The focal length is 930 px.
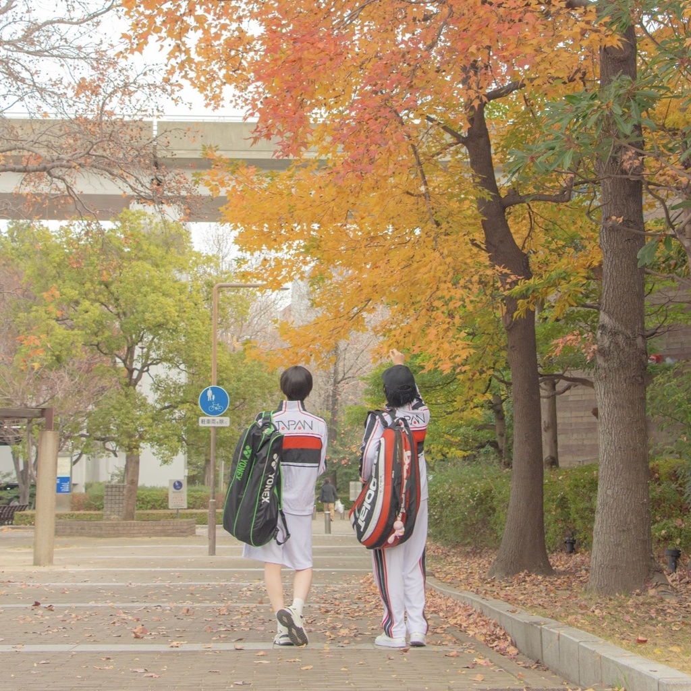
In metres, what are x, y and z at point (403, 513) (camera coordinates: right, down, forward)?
(0.39, 1.13, 6.20)

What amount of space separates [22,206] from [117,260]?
1.72m

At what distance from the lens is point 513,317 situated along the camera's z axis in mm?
11078

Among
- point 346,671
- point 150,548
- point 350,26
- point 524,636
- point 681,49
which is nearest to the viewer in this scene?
point 346,671

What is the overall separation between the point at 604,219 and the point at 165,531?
19410mm

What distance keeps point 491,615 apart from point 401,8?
601 cm

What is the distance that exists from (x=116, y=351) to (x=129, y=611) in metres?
21.0

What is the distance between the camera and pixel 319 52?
28.5 feet

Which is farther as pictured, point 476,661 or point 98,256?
point 98,256

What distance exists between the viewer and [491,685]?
17.5 ft

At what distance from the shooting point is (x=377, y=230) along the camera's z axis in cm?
1121

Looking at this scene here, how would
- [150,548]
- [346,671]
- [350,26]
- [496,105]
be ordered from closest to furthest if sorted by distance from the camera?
[346,671], [350,26], [496,105], [150,548]

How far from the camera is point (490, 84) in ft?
34.8

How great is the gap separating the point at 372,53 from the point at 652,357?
861 cm

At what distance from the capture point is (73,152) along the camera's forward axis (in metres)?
12.3

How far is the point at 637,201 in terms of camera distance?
8578 mm

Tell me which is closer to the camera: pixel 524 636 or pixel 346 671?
pixel 346 671

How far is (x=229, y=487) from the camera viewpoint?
631cm

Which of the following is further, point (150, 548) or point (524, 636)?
point (150, 548)

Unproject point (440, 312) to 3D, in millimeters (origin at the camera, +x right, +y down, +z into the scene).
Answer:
(1038, -356, 10078)

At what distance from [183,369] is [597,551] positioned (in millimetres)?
23394

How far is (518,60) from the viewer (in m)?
8.55

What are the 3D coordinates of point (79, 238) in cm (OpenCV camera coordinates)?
(-395, -159, 1380)
